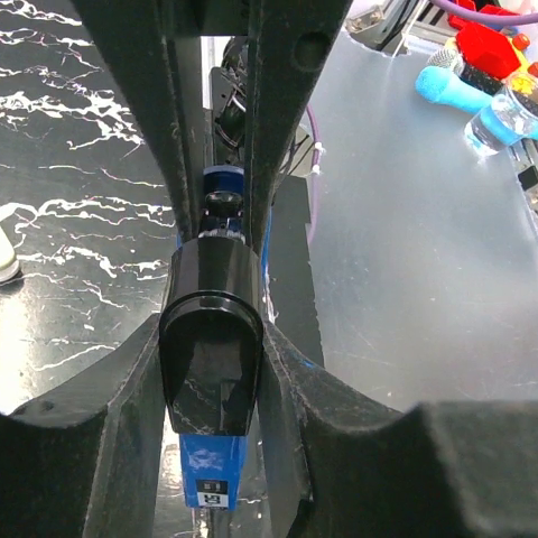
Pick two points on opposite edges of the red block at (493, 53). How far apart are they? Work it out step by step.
Real size ≈ 11.3 cm
Endpoints: (457, 33), (518, 66)
Size in pixels = √((518 - 457)² + (66 - 33)²) = 69 px
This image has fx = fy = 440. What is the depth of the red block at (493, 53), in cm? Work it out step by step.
Distance = focal length · real size / size in pixels = 440 · 11.3 / 69 = 72.1 cm
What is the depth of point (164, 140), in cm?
11.7
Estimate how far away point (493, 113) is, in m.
0.63
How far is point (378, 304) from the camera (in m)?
0.49
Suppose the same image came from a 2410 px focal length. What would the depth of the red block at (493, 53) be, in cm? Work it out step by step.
Distance = focal length · real size / size in pixels = 2410 · 11.3 / 69 = 394.7 cm
